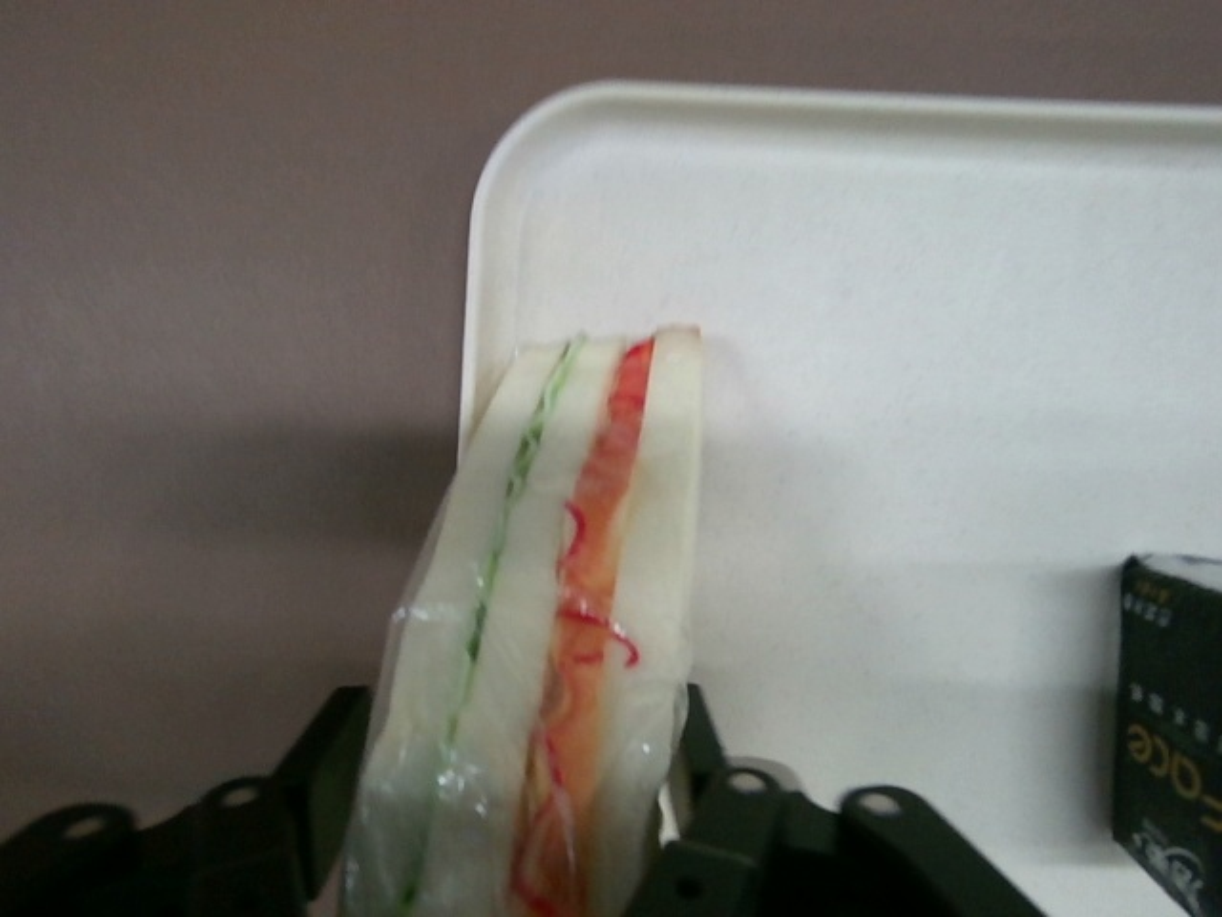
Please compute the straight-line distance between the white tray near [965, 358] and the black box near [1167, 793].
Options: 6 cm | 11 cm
11 cm
